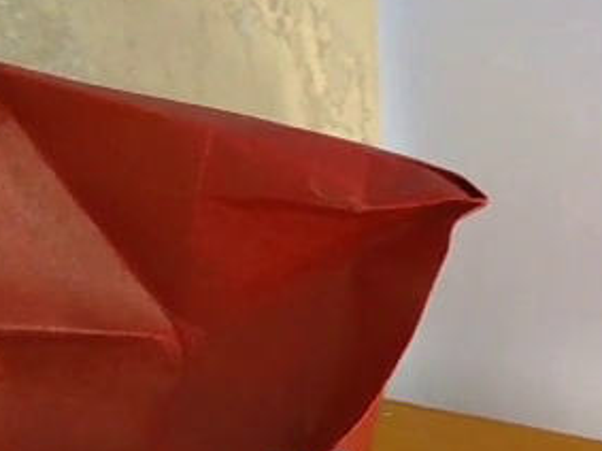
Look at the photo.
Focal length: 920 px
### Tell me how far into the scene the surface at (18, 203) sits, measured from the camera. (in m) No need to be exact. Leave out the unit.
0.19

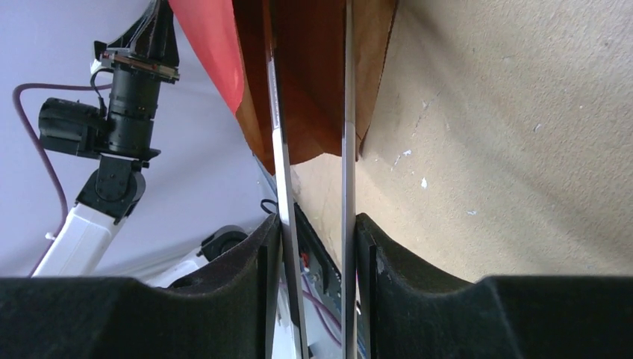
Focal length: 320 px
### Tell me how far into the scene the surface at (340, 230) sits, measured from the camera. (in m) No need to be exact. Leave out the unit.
0.37

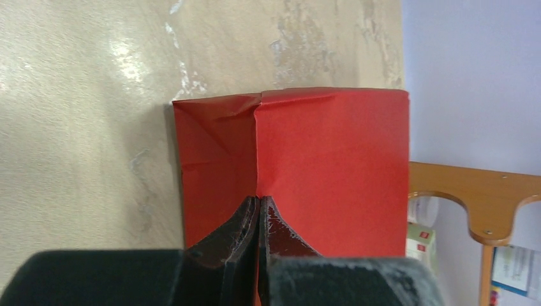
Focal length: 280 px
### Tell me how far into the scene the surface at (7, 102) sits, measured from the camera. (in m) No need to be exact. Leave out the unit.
0.13

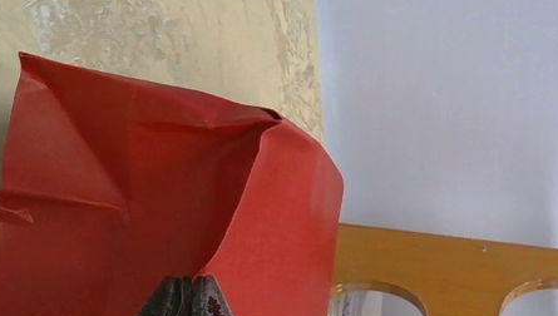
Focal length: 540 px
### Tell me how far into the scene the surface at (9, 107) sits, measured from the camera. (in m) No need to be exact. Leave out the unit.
0.22

